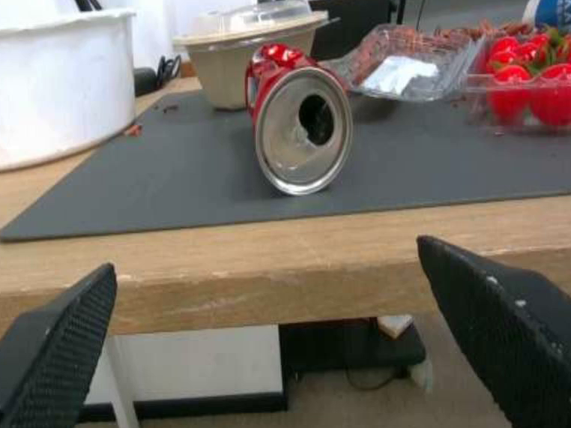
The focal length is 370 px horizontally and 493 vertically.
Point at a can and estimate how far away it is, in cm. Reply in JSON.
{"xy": [298, 102], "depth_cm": 19.5}
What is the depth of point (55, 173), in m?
0.319
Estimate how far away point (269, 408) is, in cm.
107.5
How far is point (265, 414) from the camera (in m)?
1.073
